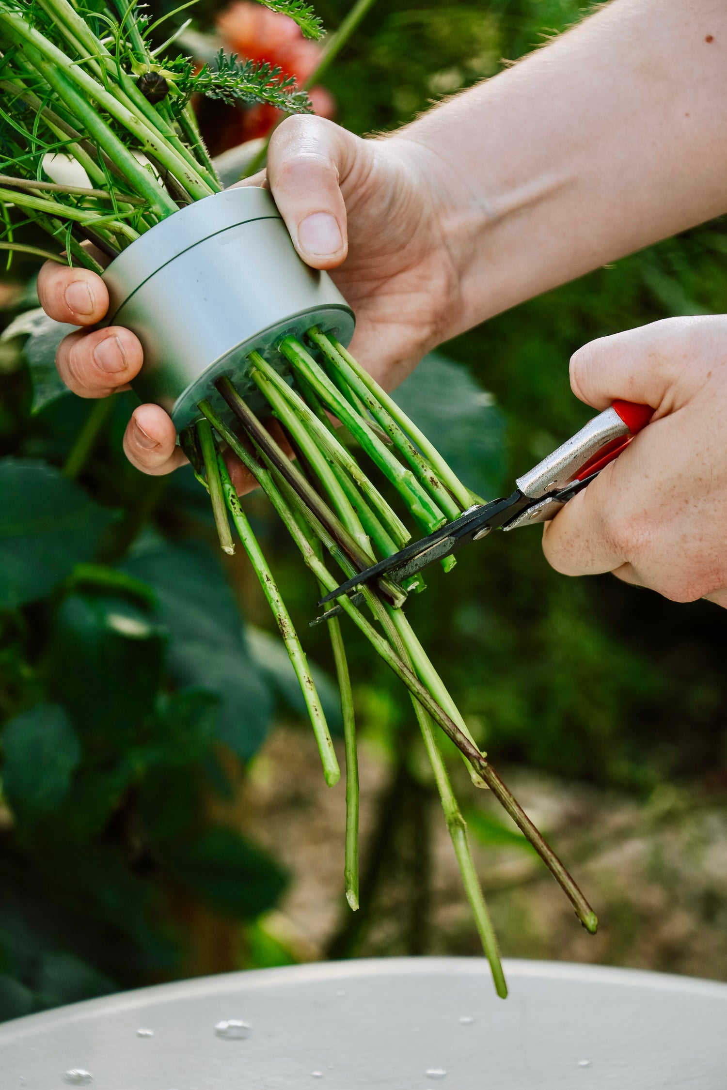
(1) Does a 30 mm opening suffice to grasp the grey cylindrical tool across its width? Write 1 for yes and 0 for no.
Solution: 0
